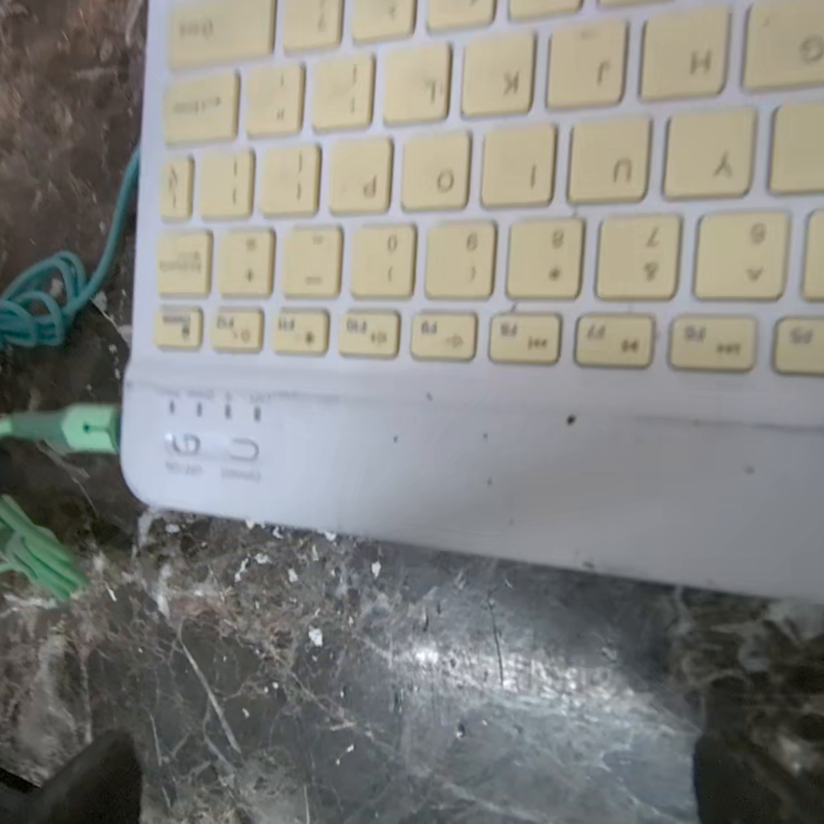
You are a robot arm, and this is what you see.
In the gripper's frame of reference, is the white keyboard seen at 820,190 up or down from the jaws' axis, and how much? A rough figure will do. 0.08 metres up
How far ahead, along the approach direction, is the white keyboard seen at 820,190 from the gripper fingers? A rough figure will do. 0.04 metres
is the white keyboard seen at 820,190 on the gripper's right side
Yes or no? yes
